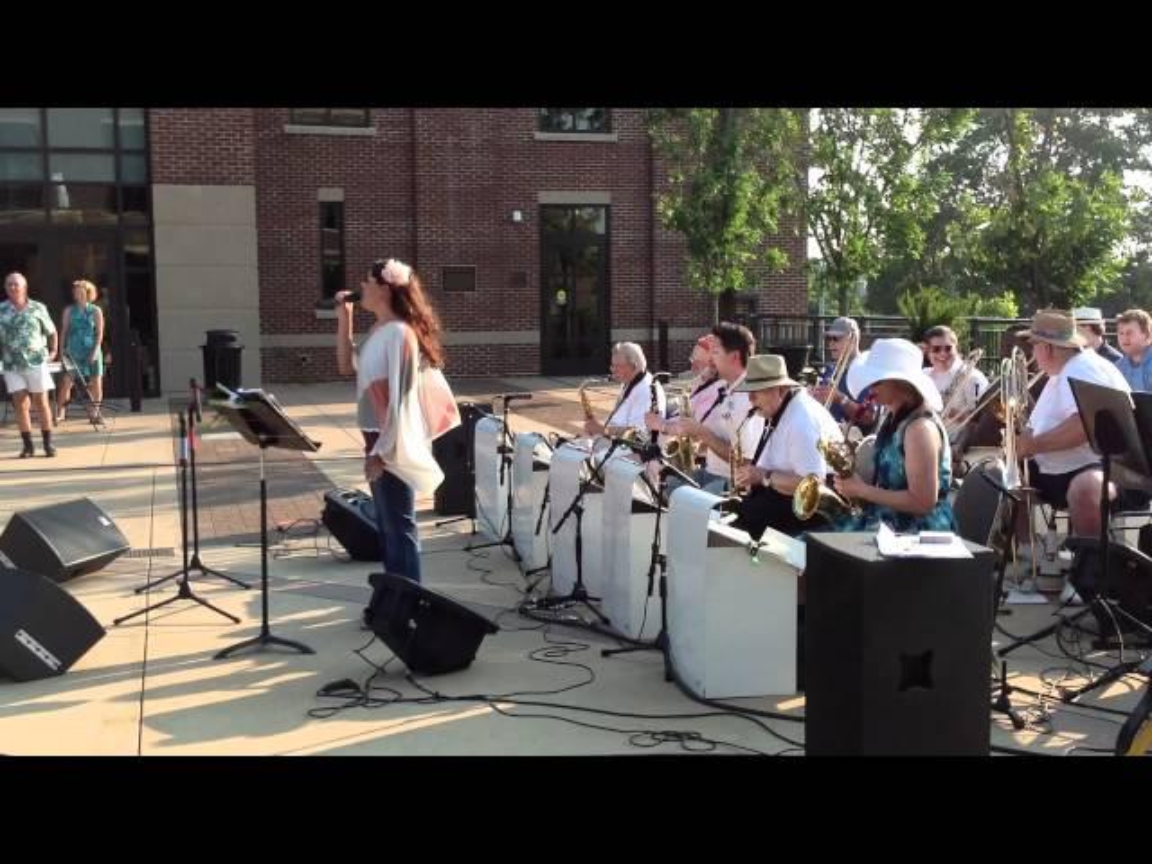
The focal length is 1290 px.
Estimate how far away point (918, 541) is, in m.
4.582
